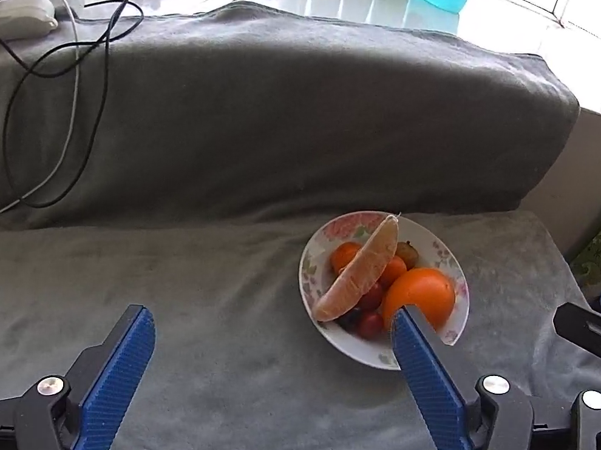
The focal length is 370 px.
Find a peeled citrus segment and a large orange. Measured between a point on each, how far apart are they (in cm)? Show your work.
Peeled citrus segment: pixel (363, 271), depth ≈ 31.6 cm
Large orange: pixel (424, 287), depth ≈ 30.2 cm
Offset in the image plane ≈ 5.5 cm
Depth offset = 31.6 − 30.2 = 1.4 cm
Total distance = √(offset in the image plane² + depth offset²) = √(5.5² + 1.4²) = 5.7 cm
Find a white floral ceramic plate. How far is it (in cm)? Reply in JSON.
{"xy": [376, 353], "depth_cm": 30.3}
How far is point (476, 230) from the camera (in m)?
0.438
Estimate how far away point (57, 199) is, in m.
0.377
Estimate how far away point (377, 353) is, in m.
0.303
